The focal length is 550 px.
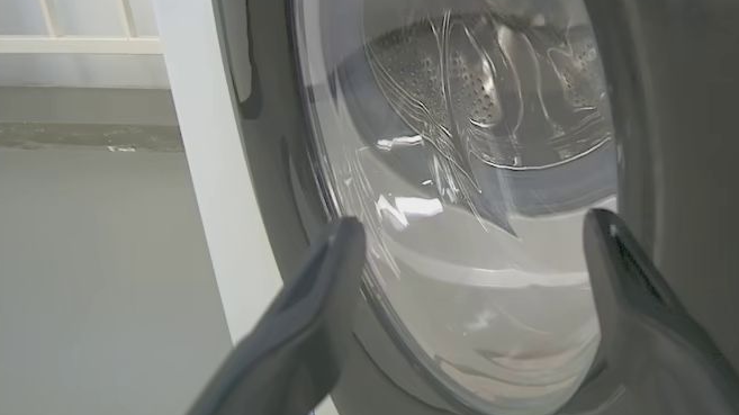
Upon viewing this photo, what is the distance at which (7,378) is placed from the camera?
0.826 metres

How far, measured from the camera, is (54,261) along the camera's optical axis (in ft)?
3.428

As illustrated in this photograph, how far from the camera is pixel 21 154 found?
1.426 meters

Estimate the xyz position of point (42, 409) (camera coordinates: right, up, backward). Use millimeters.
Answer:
(-380, -236, -776)

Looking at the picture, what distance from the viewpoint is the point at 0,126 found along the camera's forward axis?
55.87 inches

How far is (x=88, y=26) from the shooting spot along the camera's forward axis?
1.377m

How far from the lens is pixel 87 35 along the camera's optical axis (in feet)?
4.563

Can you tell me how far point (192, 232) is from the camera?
1.076 meters

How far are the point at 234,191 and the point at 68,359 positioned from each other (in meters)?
0.465

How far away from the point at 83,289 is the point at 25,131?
638mm

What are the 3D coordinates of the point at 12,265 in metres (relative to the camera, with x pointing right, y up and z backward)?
(-0.570, -0.089, -1.045)

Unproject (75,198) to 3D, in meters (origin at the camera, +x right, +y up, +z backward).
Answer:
(-0.565, 0.024, -1.227)

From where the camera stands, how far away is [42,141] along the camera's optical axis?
1433mm

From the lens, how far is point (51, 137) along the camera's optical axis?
56.16 inches
